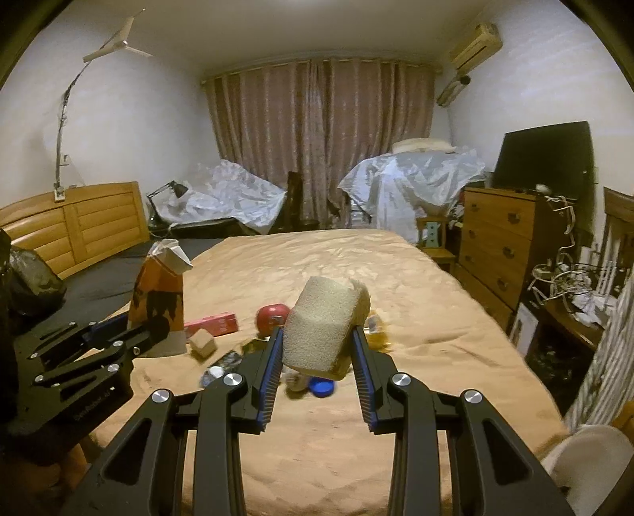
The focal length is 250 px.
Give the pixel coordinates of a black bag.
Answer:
(33, 282)

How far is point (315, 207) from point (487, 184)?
1759mm

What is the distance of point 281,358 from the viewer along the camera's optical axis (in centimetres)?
10.7

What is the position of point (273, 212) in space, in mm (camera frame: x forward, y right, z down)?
(2221, -405, -422)

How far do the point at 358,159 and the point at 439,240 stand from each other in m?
1.247

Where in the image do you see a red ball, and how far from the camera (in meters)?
(272, 316), 0.447 meters

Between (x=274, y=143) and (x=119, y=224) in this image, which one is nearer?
(x=119, y=224)

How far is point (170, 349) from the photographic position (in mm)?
143

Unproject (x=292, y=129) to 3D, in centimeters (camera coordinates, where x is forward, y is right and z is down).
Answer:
(244.5, -27.3, -143.3)

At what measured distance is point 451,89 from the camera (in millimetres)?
1970

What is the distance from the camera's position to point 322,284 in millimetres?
126

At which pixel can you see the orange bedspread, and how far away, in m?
(417, 310), 0.538 m

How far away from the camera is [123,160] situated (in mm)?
1385

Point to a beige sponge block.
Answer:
(324, 326)

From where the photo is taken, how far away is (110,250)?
1.289 m

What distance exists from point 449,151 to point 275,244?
1.932 metres

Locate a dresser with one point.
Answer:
(501, 246)

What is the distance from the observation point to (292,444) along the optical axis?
23.6cm

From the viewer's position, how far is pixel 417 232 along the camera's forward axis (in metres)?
1.951

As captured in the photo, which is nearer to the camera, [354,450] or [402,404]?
[402,404]

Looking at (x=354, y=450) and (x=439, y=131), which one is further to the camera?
(x=439, y=131)

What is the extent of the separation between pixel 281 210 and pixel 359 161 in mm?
1030

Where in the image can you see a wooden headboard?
(79, 226)
